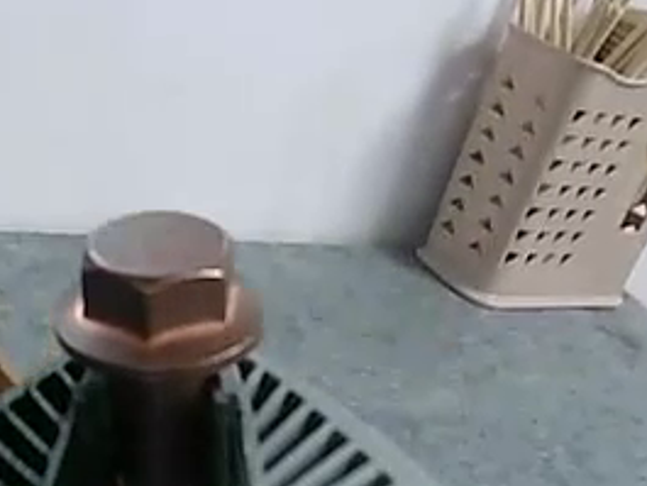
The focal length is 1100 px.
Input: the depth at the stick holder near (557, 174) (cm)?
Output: I'd estimate 66.6 cm.
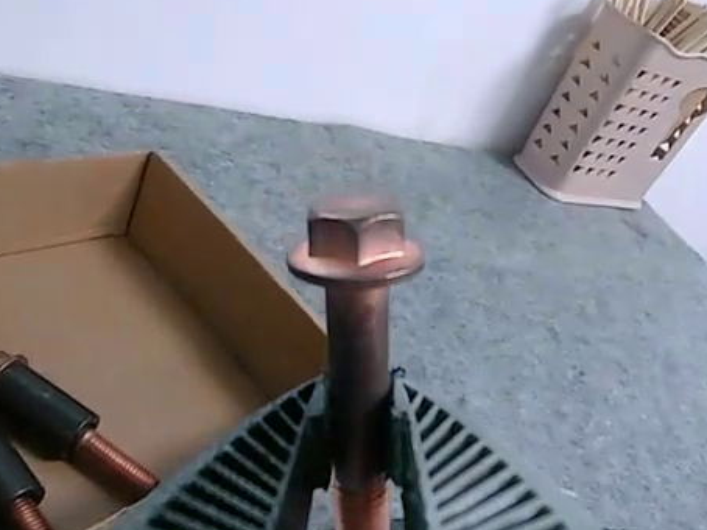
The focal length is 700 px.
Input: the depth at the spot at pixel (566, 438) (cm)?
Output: I'd estimate 37.8 cm.
